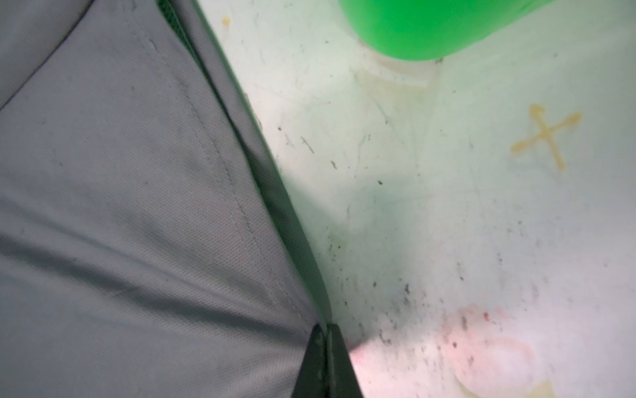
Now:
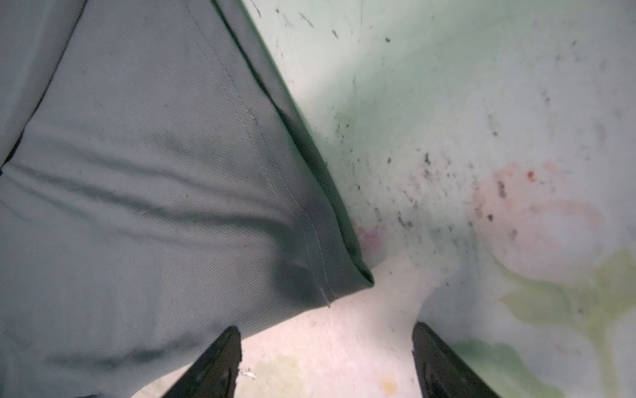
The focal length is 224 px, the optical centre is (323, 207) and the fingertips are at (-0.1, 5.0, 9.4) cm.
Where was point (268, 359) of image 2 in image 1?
out of view
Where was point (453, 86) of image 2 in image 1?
[431, 233]
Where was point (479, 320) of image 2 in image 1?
out of view
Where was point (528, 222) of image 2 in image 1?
[482, 352]
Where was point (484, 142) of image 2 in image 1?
[453, 283]
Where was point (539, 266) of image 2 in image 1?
[489, 387]
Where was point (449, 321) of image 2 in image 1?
out of view
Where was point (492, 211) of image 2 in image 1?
[456, 339]
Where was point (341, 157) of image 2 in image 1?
[331, 273]
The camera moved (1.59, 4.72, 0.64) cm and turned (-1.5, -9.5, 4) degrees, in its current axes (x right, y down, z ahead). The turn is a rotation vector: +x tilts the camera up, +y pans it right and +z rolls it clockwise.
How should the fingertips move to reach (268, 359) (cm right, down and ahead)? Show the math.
In image 1: out of view, so can't triangulate
Depth ≈ 12.6 cm
Right of the camera ≈ -3.1 cm
Down from the camera ≈ 8.0 cm
Offset = (right, down, depth) - fingertips = (-3.1, 8.0, 12.6) - (-0.1, 5.0, 9.4) = (-3.0, 3.0, 3.2) cm
Would closing now pinch that exact spot? no
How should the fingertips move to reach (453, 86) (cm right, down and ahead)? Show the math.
In image 1: (431, 233)
Lens distortion: small
With the camera's turn undone = (431, 233) rotated by (1.5, 9.5, -4) degrees = (482, 220)
Disparity in y = 220 - 86 = 134 px
Pixels from centre = 220 - 207 = 13 px
Depth = (focal length · move down - pixels from centre · move ahead) / disparity = (224 · 4.72 - 13 · 0.64) / 134 = (1057.28 - 8.32) / 134 = 1048.96 / 134 = 7.8 cm
Right of the camera ≈ 4.6 cm
Down from the camera ≈ -4.0 cm
Offset = (right, down, depth) - fingertips = (4.6, -4.0, 7.8) - (-0.1, 5.0, 9.4) = (4.7, -9.0, -1.6) cm
Would closing now pinch that exact spot? no
